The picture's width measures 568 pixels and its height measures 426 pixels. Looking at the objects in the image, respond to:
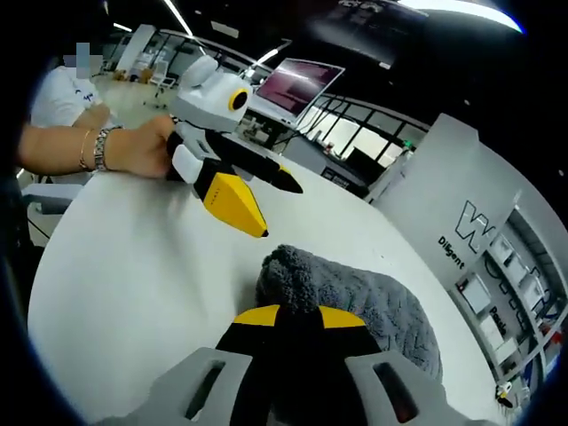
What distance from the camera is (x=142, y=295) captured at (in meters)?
0.095

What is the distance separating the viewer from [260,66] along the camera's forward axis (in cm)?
430.8

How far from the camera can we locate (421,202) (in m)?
2.223

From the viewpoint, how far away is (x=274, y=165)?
0.237m

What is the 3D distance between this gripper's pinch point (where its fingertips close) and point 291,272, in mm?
24

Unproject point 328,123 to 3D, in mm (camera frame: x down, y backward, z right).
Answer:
(-2832, -4896, 958)

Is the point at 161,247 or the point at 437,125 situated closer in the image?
the point at 161,247

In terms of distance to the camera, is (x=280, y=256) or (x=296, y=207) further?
(x=296, y=207)

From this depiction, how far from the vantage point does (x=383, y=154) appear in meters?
3.544

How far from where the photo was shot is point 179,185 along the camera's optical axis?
21.3cm

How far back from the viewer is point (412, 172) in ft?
7.628

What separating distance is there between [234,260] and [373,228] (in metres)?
0.552

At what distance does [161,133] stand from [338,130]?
523.7 cm

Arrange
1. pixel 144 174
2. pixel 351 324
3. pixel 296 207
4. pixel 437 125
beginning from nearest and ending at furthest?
pixel 351 324 → pixel 144 174 → pixel 296 207 → pixel 437 125

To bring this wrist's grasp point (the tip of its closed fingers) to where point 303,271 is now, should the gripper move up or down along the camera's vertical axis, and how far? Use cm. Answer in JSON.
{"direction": "up", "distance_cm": 2.1}

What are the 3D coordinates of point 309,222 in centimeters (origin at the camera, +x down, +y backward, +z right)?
(0.2, -35.4, 2.5)

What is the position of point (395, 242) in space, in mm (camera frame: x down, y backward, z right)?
(87, -681, 401)

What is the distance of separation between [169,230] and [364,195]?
2.792 meters

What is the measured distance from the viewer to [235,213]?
0.121 meters

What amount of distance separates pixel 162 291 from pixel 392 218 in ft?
9.256

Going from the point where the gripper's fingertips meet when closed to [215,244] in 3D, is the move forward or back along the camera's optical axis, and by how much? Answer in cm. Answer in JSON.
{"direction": "forward", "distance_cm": 5.3}

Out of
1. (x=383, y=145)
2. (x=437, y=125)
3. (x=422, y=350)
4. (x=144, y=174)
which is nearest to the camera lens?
(x=422, y=350)

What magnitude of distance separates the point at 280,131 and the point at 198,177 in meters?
0.623

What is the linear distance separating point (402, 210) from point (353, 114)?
329.5cm

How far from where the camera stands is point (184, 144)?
0.416ft

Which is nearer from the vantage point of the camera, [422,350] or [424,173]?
[422,350]

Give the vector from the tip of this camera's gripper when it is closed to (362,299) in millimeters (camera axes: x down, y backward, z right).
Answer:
(9, -11, 44)
